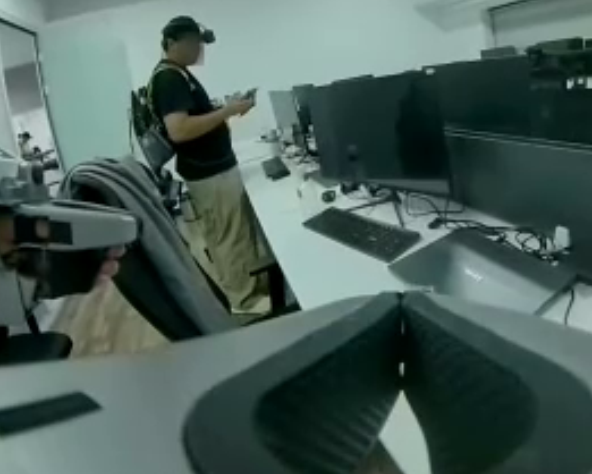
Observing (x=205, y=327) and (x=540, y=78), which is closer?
(x=205, y=327)

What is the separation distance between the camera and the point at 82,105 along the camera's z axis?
11.723ft

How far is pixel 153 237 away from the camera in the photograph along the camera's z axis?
877 millimetres

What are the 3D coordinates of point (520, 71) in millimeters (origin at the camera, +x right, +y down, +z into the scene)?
(639, -455, 758)

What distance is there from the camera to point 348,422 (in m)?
0.093

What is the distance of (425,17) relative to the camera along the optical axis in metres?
4.149

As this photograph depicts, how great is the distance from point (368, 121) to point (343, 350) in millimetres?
1055

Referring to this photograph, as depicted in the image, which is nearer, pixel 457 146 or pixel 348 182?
pixel 457 146

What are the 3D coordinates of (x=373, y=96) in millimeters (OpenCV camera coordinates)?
(226, -427, 973)

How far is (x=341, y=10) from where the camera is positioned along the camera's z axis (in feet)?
12.827

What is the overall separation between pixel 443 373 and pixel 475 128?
3.908 ft

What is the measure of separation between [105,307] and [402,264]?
8.710 ft

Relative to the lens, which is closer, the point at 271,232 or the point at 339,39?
the point at 271,232

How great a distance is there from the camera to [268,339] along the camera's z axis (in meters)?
0.088

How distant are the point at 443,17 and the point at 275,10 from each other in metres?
2.686

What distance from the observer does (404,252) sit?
91.6 centimetres

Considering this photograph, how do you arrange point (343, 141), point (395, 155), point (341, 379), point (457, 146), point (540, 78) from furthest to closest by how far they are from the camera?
point (540, 78), point (343, 141), point (395, 155), point (457, 146), point (341, 379)

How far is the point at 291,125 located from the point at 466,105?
1607 mm

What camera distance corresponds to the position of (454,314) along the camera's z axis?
0.087 metres

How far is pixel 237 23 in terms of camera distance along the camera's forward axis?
12.207ft

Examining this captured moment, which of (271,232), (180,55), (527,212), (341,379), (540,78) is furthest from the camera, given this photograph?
(540,78)

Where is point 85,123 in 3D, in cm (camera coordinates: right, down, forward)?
(-241.5, -109.2, 363.8)

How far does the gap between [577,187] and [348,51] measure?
4238 millimetres
